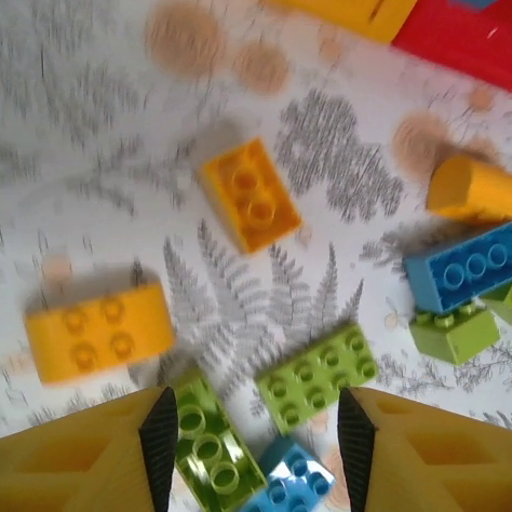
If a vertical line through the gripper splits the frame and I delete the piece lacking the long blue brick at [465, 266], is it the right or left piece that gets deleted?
Left
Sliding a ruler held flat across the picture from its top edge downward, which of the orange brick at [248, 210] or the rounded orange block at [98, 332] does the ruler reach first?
The orange brick
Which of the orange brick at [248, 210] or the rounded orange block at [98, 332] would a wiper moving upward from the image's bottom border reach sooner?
The rounded orange block
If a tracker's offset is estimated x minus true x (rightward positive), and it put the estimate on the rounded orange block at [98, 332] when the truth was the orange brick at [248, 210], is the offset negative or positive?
Negative
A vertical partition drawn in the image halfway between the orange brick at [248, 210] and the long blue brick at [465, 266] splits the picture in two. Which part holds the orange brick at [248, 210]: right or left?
Left
